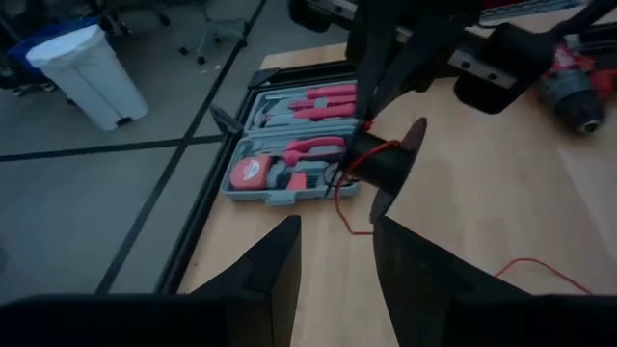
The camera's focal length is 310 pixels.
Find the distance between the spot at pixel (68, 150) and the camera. Estimated at 230.8 centimeters.
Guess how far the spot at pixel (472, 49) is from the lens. I'd estimate 21.5 centimeters.
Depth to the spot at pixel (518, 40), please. Depth: 19.8 centimeters.
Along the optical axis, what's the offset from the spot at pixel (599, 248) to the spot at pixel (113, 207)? The gap is 146.2 centimeters.
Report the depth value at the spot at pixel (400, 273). Close to 8.1 centimeters.
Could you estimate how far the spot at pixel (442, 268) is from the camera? Its depth is about 6.8 centimeters.
